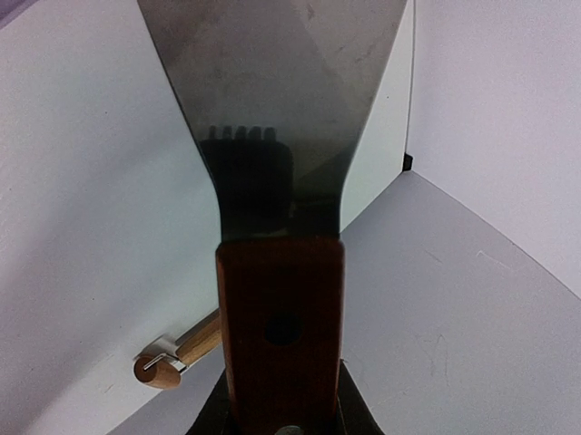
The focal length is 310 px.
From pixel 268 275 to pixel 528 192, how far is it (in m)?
0.39

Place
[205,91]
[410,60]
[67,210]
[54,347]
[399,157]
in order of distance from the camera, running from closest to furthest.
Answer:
[205,91] → [67,210] → [54,347] → [410,60] → [399,157]

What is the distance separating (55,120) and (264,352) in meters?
0.13

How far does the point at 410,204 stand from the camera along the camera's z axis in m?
0.45

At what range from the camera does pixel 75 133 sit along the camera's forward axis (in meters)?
0.12

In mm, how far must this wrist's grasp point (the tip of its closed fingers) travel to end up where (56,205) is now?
138

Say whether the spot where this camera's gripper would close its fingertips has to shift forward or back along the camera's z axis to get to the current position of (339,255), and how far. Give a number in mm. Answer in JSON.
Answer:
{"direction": "back", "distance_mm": 33}

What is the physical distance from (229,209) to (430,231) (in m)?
0.43

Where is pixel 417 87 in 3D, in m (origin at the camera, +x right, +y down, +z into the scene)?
(0.162, -0.159, 0.334)

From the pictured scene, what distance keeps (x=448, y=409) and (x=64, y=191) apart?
1.413 ft

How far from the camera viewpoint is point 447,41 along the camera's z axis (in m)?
0.25

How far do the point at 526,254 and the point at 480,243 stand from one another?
79 millimetres

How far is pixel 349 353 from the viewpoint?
0.36 meters

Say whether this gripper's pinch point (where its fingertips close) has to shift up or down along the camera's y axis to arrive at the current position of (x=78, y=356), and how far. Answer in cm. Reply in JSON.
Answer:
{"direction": "down", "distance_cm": 6.2}

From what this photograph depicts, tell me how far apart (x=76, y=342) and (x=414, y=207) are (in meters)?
0.46

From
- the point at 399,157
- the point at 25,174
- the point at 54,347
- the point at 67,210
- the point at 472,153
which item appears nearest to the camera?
the point at 25,174

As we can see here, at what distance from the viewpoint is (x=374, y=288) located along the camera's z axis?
15.65 inches

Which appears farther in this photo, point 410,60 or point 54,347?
point 410,60

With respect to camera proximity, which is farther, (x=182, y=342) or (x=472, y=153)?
(x=472, y=153)

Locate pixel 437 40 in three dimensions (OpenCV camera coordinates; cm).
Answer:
(16.0, -18.6, 26.2)

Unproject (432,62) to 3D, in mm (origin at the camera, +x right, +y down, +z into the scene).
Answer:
(164, -172, 290)

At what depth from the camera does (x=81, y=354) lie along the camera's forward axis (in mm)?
202

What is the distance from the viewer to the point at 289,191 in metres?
0.06

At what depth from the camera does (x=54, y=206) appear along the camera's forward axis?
0.13 meters

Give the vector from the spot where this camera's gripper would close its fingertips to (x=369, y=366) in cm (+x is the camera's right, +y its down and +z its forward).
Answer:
(10.5, 13.1, 25.3)

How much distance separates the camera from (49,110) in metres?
0.11

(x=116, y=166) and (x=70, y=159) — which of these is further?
(x=116, y=166)
